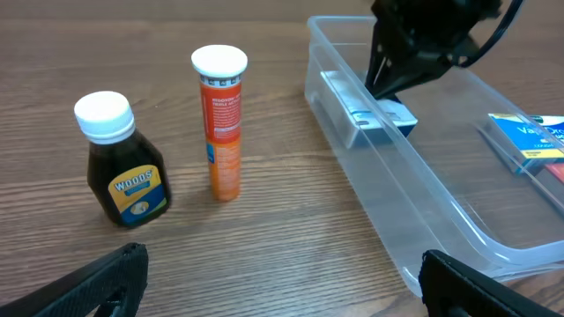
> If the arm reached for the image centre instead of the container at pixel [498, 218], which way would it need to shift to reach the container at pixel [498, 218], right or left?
right
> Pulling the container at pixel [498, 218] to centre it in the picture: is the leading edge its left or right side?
left
